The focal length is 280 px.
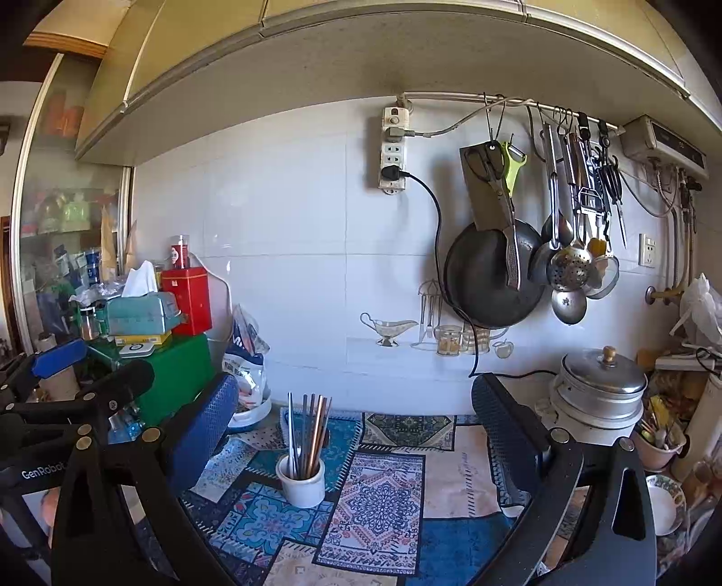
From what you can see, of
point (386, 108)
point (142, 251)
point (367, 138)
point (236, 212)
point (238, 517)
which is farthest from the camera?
point (142, 251)

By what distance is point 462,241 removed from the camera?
1.647ft

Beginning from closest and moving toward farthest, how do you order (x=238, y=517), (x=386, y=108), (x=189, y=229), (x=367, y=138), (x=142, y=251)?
(x=238, y=517) < (x=386, y=108) < (x=367, y=138) < (x=189, y=229) < (x=142, y=251)

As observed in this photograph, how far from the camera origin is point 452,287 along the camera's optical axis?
528mm

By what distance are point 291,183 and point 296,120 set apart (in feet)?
0.572

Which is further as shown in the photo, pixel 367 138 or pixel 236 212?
pixel 236 212

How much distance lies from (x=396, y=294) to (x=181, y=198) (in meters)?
0.720

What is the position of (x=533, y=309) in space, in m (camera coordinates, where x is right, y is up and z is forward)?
(0.416, -0.028, 0.544)

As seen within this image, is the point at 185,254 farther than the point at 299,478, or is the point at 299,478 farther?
the point at 185,254

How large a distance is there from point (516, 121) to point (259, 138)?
64.7 centimetres

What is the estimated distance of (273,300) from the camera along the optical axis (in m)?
0.700

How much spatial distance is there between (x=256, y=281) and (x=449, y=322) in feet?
1.614

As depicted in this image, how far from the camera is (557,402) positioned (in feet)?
1.383

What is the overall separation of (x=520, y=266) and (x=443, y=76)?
40.6 cm

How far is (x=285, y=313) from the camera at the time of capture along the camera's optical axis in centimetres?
69.7

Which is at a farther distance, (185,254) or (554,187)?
(185,254)

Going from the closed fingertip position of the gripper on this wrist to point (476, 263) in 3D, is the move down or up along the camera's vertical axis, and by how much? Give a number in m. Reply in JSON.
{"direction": "up", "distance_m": 0.102}

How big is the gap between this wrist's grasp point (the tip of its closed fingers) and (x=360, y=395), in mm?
603

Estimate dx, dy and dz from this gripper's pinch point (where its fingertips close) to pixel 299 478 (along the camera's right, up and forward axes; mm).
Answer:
(-106, -319, 327)

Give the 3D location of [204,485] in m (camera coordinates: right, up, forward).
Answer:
(-0.327, -0.413, 0.444)

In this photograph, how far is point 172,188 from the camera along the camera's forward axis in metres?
0.724

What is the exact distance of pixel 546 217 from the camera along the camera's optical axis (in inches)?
19.37

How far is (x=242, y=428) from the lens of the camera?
0.621 meters

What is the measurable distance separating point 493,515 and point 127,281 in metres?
1.012

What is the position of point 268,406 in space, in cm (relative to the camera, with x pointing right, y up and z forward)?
(-22.1, -28.4, 66.5)

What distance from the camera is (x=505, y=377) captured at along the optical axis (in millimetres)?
589

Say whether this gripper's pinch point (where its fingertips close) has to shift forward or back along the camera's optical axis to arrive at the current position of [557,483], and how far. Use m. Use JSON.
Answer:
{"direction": "back", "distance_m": 0.084}
